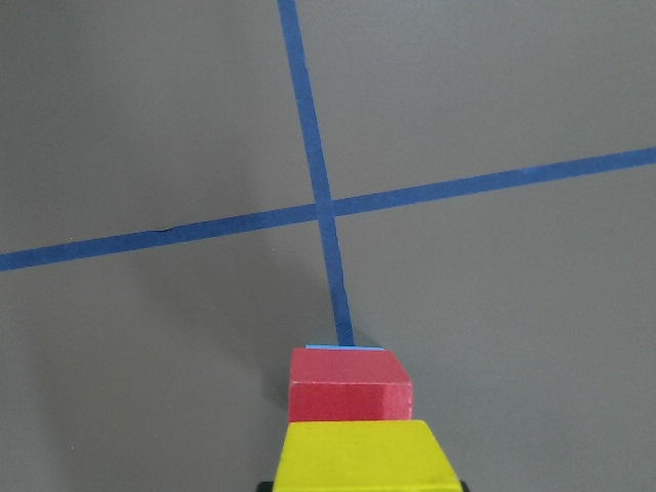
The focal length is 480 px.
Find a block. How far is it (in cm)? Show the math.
Position in the image: (335, 384)
Edges: (289, 385), (411, 385)
Span in pixels = 411 - 289 = 122 px
Actual span ≈ 5.2 cm
Distance = focal length · actual span / span in pixels = 480 · 5.2 / 122 = 20.5 cm
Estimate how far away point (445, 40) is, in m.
0.28
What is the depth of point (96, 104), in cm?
27.2
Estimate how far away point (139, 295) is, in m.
0.28
